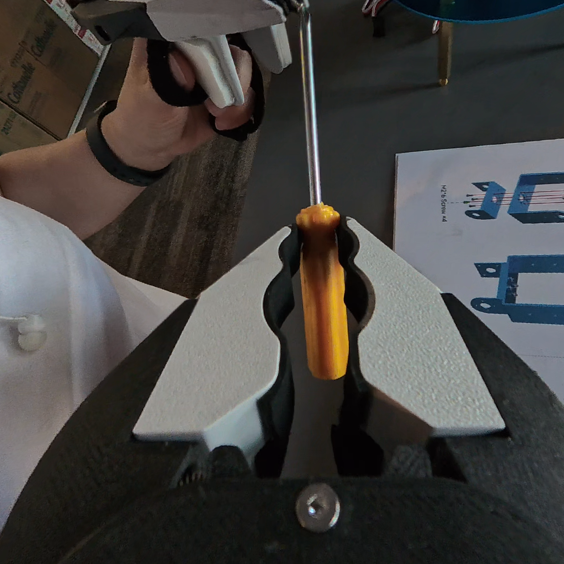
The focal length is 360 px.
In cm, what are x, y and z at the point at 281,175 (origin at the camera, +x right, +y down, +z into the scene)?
(0.0, -6.4, 21.0)

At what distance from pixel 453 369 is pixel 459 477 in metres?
0.022

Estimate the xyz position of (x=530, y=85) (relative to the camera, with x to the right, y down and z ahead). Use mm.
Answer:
(131, -104, 169)

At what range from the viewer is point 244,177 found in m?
1.770

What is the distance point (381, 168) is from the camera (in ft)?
0.616

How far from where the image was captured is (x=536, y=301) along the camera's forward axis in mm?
135

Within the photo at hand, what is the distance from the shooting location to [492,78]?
17.9cm

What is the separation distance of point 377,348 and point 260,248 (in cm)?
5.3

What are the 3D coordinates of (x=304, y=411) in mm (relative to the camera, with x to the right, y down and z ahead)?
(11, 57, 164)

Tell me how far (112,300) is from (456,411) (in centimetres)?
22.5

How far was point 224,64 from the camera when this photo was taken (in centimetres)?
17.2

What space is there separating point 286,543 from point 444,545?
0.067 ft

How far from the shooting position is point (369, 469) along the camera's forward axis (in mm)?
146

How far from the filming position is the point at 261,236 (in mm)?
202

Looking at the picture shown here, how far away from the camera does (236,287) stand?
101 millimetres

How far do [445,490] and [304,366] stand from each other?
0.120 metres

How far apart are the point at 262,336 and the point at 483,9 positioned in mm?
165

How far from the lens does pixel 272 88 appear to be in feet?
0.775
